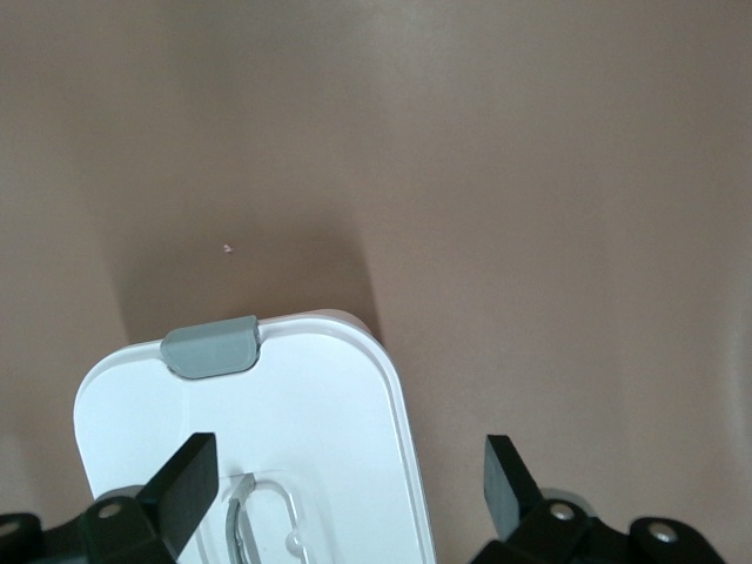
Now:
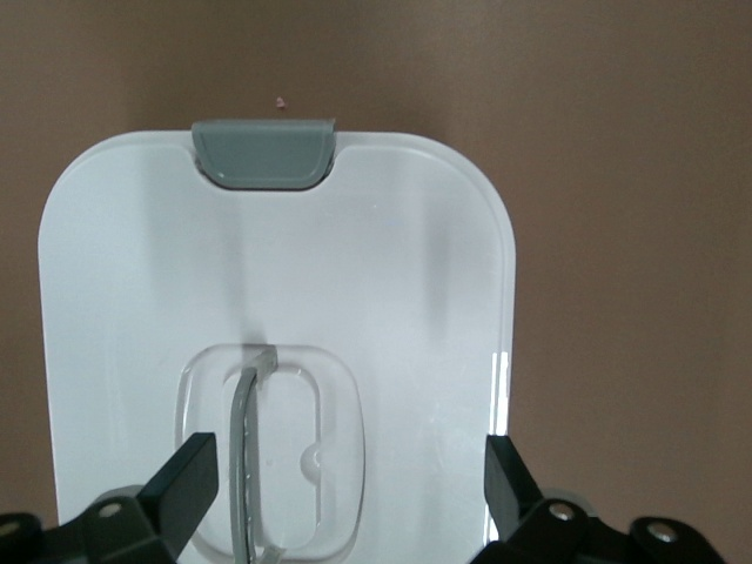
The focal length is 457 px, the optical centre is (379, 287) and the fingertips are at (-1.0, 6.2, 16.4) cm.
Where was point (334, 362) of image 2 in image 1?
[293, 475]
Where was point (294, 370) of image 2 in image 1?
[267, 486]
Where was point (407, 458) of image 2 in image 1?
[357, 530]
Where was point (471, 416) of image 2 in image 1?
[395, 497]
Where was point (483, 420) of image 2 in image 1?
[403, 497]
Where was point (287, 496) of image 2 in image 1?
out of view
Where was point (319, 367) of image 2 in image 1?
[284, 479]
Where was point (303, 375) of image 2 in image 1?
[274, 488]
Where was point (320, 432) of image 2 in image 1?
[295, 522]
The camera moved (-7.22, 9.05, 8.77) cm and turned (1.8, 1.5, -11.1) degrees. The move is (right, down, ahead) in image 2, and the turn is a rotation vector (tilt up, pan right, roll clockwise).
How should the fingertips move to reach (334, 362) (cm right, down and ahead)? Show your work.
Match in image 1: (293, 475)
Lens distortion: small
With the camera's turn undone = (293, 475) rotated by (-1.8, -1.5, 11.1) degrees = (243, 471)
Parallax in y = 471 - 362 = 109 px
Pixels from centre = 471 - 287 = 184 px
Depth = (focal length * move down - pixels from centre * move ahead) / parallax = (457 * 9.05 - 184 * 8.77) / 109 = (4135.85 - 1613.68) / 109 = 2522.17 / 109 = 23.1 cm
Right of the camera = (x - centre x) * depth / focal length = (334 - 379) * 23.1 / 457 = -2.3 cm
Down from the camera = (y - centre y) * depth / focal length = (362 - 287) * 23.1 / 457 = 3.8 cm
Offset = (right, down, depth) - fingertips = (-2.3, 3.8, 23.1) - (-1.0, 6.2, 16.4) = (-1.3, -2.4, 6.7) cm
Would closing now pinch that exact spot? no
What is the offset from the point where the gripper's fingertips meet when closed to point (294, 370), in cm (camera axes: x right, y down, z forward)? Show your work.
Match in image 1: (267, 486)
Lens distortion: small
With the camera's turn undone = (267, 486) rotated by (-1.8, -1.5, 11.1) degrees = (214, 478)
Parallax in y = 478 - 370 = 108 px
Pixels from centre = 478 - 287 = 191 px
Depth = (focal length * move down - pixels from centre * move ahead) / parallax = (457 * 9.05 - 191 * 8.77) / 108 = (4135.85 - 1675.07) / 108 = 2460.78 / 108 = 22.8 cm
Right of the camera = (x - centre x) * depth / focal length = (294 - 379) * 22.8 / 457 = -4.2 cm
Down from the camera = (y - centre y) * depth / focal length = (370 - 287) * 22.8 / 457 = 4.1 cm
Offset = (right, down, depth) - fingertips = (-4.2, 4.1, 22.8) - (-1.0, 6.2, 16.4) = (-3.2, -2.1, 6.4) cm
Would closing now pinch that exact spot? no
